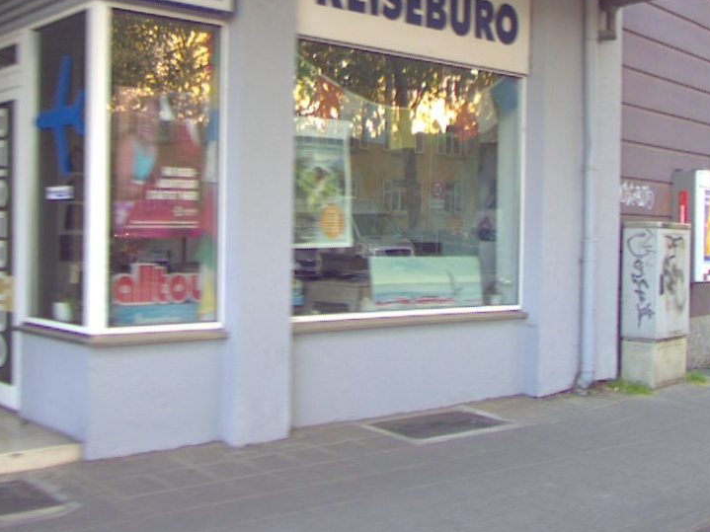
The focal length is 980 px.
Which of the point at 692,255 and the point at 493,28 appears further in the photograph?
the point at 692,255

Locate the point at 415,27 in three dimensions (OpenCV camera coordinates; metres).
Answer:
(0.41, -1.63, 6.99)

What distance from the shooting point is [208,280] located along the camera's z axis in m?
6.03

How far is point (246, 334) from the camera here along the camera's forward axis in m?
5.91

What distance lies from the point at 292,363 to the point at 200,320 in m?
0.76

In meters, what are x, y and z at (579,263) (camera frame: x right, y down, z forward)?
(1.78, -0.03, 8.21)

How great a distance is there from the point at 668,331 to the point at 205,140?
186 inches

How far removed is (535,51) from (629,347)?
8.65 feet

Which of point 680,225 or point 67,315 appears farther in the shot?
point 680,225

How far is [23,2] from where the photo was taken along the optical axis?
6.01 metres

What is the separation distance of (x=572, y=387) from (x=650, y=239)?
147 cm

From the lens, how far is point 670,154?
958cm

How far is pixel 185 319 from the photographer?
5813 mm

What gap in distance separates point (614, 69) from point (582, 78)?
18.7 inches

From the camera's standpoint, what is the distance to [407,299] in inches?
288

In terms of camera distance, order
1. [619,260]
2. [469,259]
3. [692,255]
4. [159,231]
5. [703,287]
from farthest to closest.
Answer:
[703,287]
[692,255]
[619,260]
[469,259]
[159,231]

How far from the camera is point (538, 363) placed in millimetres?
7991

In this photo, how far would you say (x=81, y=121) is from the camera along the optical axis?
5.46 metres

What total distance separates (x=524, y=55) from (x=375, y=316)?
2.50 m

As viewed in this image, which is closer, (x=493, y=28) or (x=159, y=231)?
(x=159, y=231)

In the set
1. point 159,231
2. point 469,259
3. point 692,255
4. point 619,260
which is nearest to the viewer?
point 159,231

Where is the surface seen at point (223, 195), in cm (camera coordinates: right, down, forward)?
(-81, -42, 596)

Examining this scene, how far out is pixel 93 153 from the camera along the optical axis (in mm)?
5314
